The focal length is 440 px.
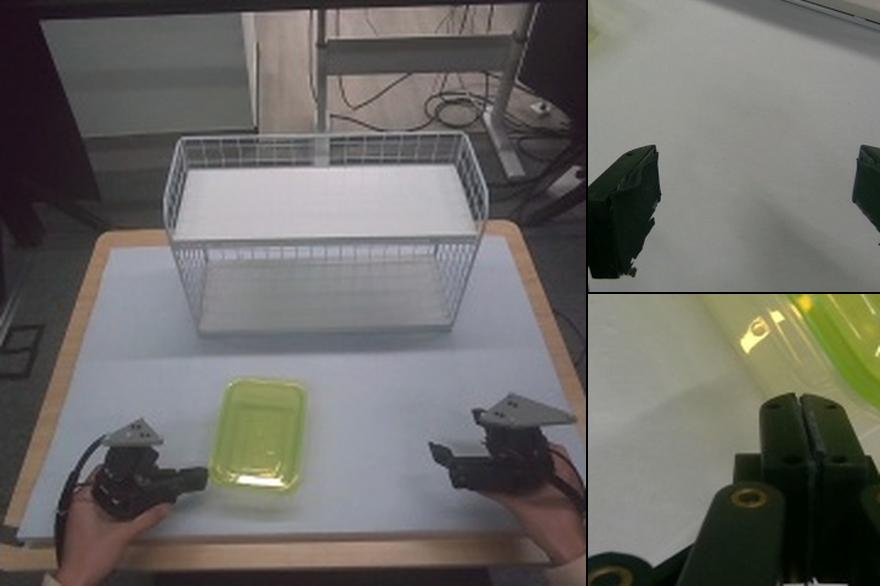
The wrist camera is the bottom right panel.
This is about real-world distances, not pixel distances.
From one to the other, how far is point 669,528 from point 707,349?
0.197 feet

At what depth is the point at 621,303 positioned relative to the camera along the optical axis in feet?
0.459

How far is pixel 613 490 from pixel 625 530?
1.1 cm

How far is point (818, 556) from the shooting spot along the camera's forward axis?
82mm

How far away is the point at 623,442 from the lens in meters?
0.123

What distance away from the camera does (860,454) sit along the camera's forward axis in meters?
0.083

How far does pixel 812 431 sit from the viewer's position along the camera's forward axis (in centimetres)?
9.2

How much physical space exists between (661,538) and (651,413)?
0.119ft

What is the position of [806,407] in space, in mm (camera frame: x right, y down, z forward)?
(17, -8, 103)

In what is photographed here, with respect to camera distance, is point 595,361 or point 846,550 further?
point 595,361

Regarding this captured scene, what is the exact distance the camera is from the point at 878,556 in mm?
65

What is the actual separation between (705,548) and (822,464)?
30 mm

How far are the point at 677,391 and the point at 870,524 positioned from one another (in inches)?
3.23

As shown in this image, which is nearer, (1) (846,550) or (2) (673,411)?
(1) (846,550)

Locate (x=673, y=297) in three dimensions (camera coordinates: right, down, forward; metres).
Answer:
(-0.020, -0.047, 0.147)

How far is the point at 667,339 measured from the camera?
140 mm

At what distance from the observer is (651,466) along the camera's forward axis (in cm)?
12.3

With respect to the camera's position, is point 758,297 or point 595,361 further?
point 758,297

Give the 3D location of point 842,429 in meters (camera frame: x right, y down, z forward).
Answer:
(0.023, -0.002, 0.092)

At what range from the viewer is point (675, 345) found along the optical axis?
0.141 metres

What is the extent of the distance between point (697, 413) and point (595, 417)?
2.9 cm

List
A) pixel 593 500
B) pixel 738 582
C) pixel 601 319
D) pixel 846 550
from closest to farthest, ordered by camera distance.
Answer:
pixel 738 582 → pixel 846 550 → pixel 593 500 → pixel 601 319

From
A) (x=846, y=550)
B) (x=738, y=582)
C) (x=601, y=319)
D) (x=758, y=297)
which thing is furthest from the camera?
(x=758, y=297)
